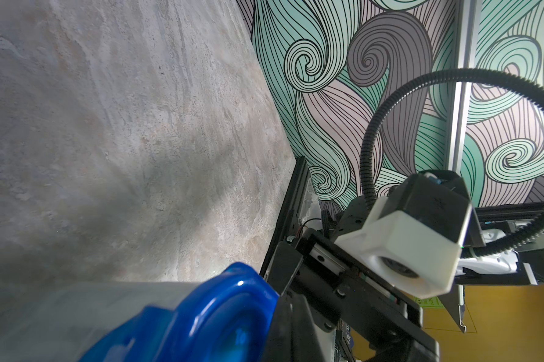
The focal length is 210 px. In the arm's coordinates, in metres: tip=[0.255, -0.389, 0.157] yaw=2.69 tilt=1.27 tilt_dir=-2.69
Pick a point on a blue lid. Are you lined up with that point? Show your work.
Blue lid: pixel (212, 332)
Going straight down, the gripper lands at: (114, 291)
Offset right in the picture ≈ -0.031 m, ignoring height (the point only appears right of the landing spot because of the viewpoint)
Offset up in the picture ≈ -0.006 m
Picture right, in the arm's axes = (cos(yaw), sin(yaw)) = (cos(2.69), sin(2.69)) = (-0.900, 0.436)
Picture up, in the arm's axes = (-sin(yaw), cos(yaw)) = (-0.436, -0.900)
Move = offset right × picture right + offset up × picture up = -0.031 × (-0.900, 0.436) + (-0.006) × (-0.436, -0.900) = (0.031, -0.008) m
New position = tip + move = (0.255, -0.389) + (0.031, -0.008) = (0.286, -0.397) m
Distance to move = √(0.031² + (-0.008)²) = 0.032 m
Lined up (within 0.02 m)? 0.032 ≥ 0.02, so no
